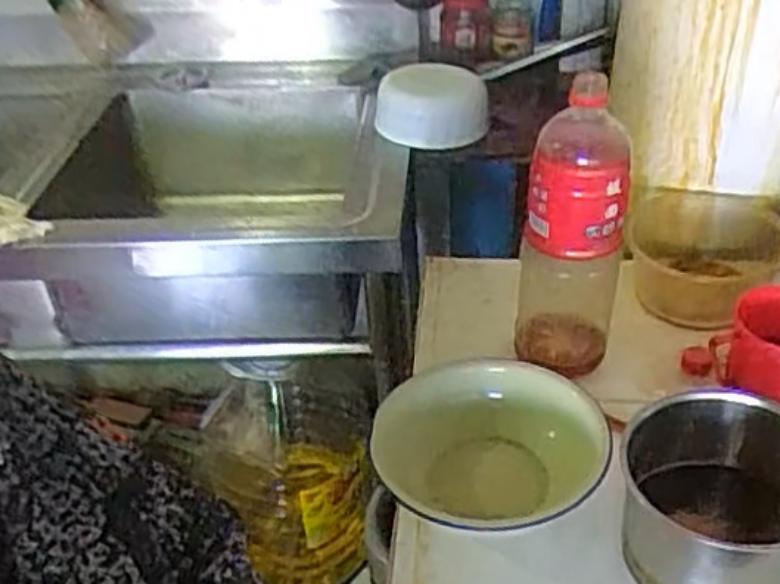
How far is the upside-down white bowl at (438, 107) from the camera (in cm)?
132.9
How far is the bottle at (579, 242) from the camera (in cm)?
82.3
